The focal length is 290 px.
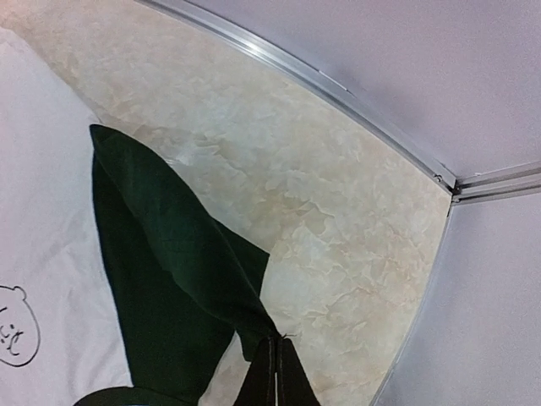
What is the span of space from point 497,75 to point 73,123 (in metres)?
0.435

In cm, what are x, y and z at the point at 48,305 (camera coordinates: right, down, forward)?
(-22.4, 10.4, 21.6)

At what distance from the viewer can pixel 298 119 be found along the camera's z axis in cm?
31.1

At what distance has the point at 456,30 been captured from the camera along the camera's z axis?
0.636 ft

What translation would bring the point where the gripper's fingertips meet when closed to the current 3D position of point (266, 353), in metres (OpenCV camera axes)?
(-0.003, -0.007, -0.014)

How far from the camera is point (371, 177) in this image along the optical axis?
1.076 feet

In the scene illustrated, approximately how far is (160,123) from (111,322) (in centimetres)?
20.5

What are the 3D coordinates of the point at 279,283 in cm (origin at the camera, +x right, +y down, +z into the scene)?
(0.8, 8.2, 28.4)

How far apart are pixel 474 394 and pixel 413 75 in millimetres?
372

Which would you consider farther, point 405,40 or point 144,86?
point 144,86

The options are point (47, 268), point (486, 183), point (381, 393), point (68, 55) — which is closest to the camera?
point (47, 268)

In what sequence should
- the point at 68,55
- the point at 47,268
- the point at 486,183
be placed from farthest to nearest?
the point at 486,183 → the point at 68,55 → the point at 47,268

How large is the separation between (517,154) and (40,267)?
567 millimetres

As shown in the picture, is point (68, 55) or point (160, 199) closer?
point (160, 199)

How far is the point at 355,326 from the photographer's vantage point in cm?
30.1

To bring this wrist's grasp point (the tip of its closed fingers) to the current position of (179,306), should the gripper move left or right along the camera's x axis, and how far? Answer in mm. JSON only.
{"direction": "left", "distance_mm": 89}

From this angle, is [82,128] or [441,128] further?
[441,128]

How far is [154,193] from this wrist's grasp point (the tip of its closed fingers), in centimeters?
17.5

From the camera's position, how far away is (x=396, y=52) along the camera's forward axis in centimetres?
25.6

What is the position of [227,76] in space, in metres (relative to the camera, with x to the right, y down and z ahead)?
(-0.048, -0.138, 0.295)

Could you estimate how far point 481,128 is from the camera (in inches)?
11.09

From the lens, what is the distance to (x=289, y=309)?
0.929 feet

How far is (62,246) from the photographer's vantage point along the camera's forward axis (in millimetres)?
229

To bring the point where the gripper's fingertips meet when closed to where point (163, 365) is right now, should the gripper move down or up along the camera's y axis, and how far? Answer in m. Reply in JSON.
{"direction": "down", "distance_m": 0.109}

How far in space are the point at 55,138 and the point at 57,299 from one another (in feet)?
0.540

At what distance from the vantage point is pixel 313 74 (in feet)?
1.091

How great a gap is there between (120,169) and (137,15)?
0.664 ft
